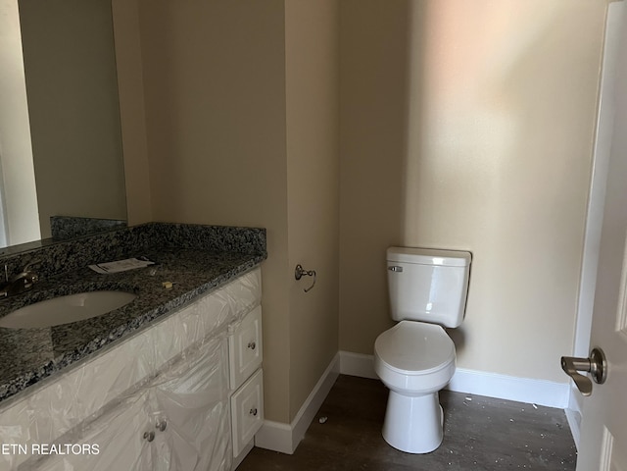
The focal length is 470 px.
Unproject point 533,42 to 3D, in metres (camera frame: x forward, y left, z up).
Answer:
(2.20, -1.03, 0.91)

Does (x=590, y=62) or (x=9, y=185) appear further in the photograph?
(x=590, y=62)

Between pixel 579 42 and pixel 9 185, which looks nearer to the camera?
pixel 9 185

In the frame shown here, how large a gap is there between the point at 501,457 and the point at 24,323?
6.30 ft

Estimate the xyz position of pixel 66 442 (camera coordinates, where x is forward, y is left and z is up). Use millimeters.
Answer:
(1034, 547, -456)

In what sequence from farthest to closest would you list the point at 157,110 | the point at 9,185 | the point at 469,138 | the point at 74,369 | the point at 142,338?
1. the point at 469,138
2. the point at 157,110
3. the point at 9,185
4. the point at 142,338
5. the point at 74,369

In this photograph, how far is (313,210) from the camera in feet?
7.17

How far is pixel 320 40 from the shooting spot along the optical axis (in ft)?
7.16

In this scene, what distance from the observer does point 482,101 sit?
2.31 meters

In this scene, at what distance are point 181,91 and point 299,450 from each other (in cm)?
162

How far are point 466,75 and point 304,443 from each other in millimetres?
1919

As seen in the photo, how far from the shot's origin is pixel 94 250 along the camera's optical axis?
1.78 meters

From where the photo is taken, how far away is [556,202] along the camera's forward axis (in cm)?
227

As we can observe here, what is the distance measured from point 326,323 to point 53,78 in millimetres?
1674

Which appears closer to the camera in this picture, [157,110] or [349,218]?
[157,110]

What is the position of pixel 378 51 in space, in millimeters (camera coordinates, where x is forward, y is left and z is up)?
(2443, -340, 959)

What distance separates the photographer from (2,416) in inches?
34.6

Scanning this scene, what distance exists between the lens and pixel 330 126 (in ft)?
7.88

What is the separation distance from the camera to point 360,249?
8.68ft

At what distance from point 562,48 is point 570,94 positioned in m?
0.21

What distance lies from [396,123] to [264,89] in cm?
91

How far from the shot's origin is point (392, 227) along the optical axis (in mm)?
2559

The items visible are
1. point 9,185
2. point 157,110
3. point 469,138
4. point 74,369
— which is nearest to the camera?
point 74,369
